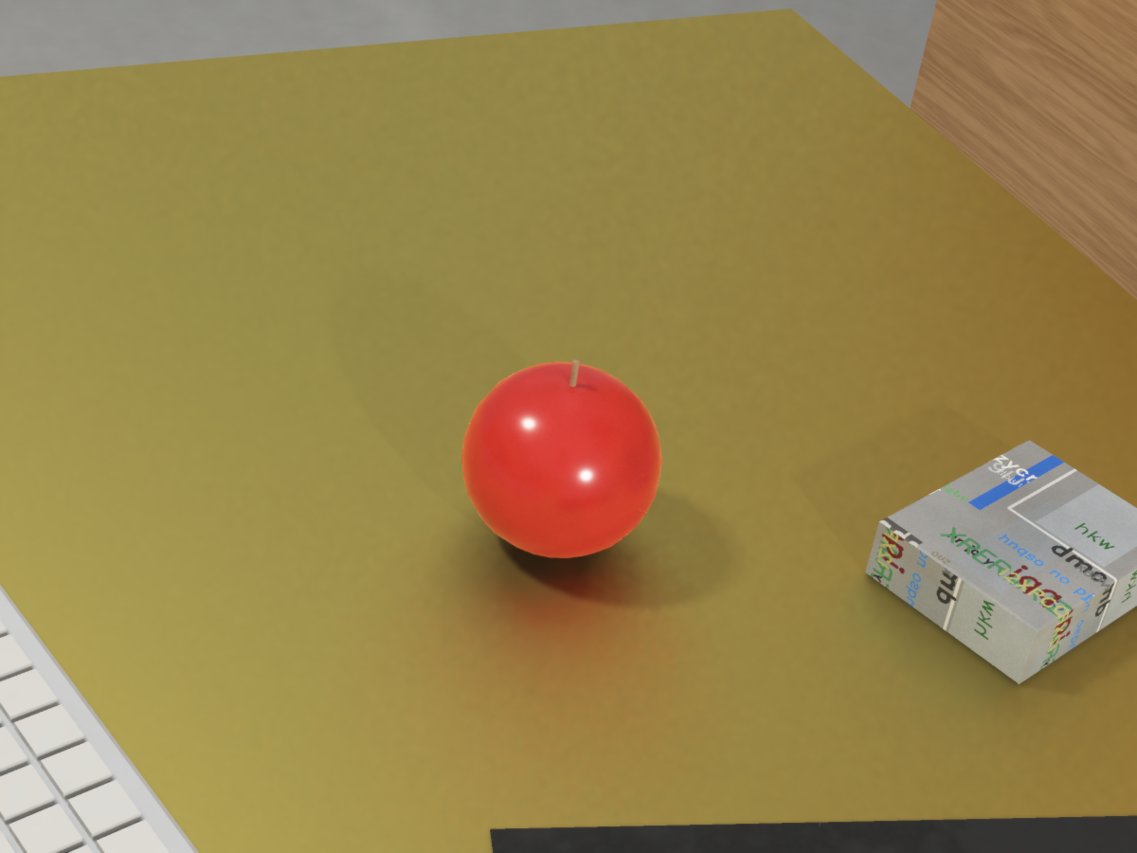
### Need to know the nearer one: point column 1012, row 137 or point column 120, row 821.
Point column 120, row 821.

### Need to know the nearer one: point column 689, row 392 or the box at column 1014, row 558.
The box at column 1014, row 558.

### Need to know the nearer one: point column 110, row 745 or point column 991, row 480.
Point column 110, row 745.

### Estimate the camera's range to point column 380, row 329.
~33.1 inches.

